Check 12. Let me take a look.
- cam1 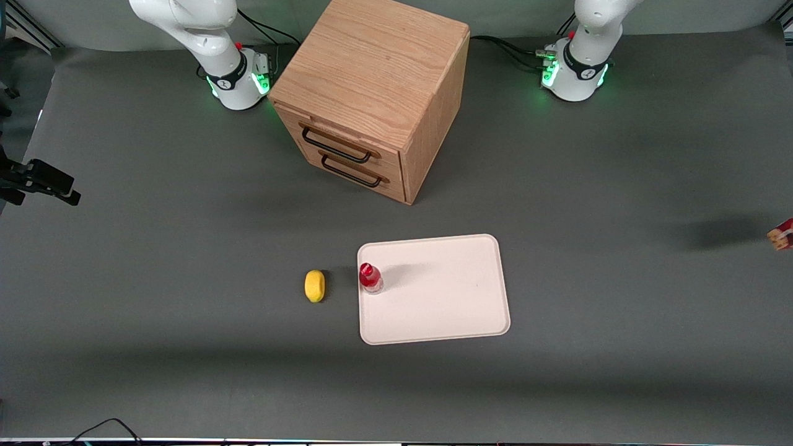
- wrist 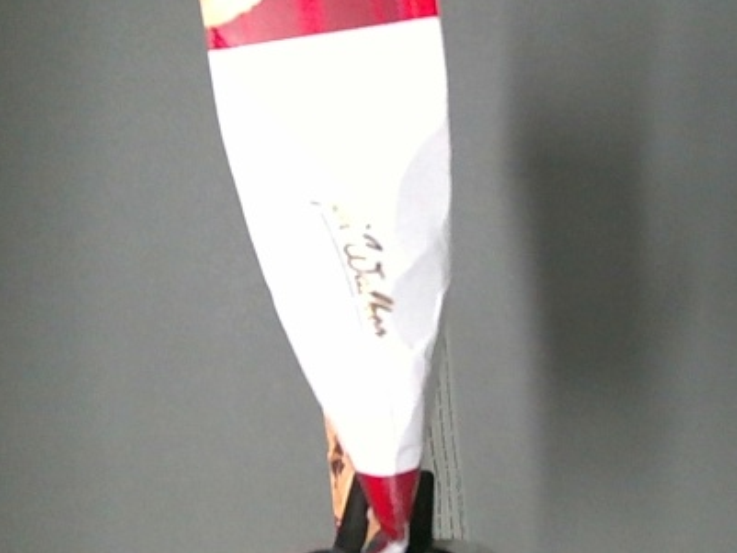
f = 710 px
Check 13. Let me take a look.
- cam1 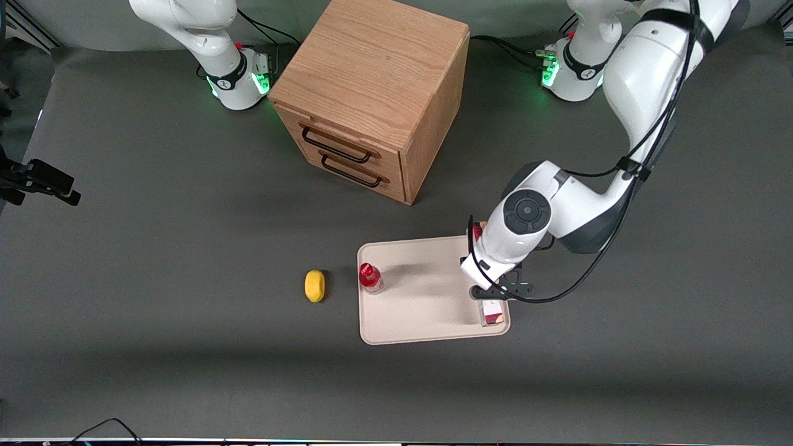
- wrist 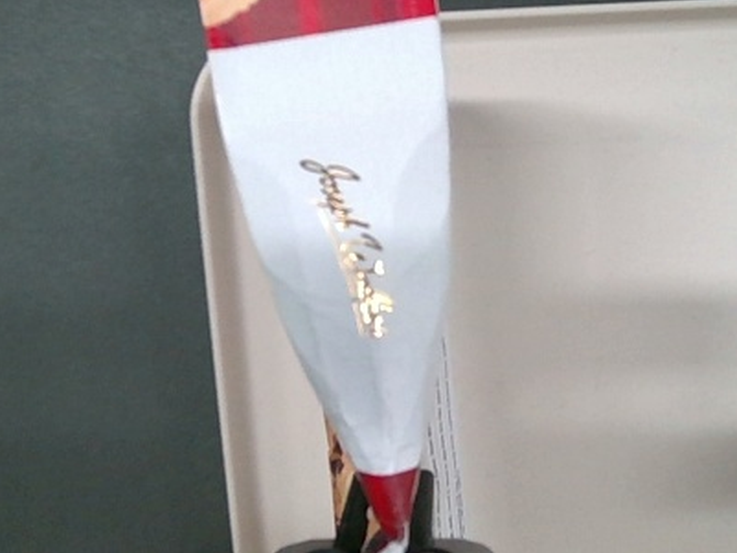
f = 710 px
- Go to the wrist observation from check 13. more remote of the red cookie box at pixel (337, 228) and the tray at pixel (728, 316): The tray.
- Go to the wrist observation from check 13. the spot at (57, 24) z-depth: 275 millimeters.
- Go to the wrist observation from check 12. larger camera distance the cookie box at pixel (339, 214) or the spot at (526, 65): The spot at (526, 65).
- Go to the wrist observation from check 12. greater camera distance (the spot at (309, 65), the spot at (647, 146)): The spot at (647, 146).
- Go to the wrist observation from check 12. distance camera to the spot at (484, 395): 424 millimeters.
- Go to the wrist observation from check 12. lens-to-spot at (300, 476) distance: 454 millimeters.
